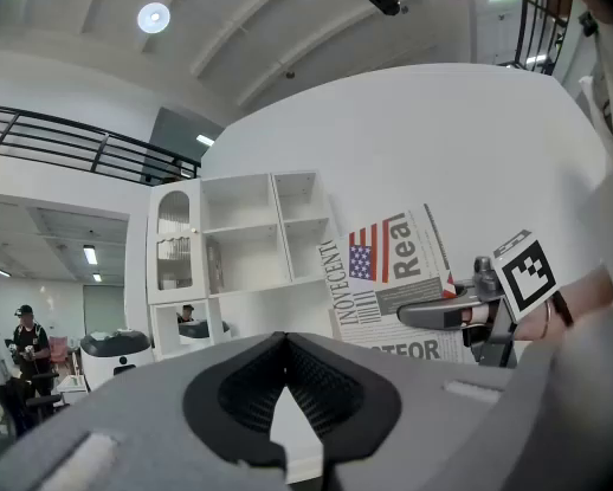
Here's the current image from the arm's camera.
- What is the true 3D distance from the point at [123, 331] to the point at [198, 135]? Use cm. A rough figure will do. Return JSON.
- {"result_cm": 418}
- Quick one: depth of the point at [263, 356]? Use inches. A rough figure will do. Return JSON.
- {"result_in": 3}
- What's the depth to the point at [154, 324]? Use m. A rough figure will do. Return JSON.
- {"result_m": 0.61}
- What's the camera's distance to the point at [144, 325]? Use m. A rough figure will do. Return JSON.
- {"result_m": 1.23}
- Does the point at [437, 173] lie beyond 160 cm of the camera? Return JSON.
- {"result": false}
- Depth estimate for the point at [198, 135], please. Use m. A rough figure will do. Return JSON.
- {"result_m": 3.25}
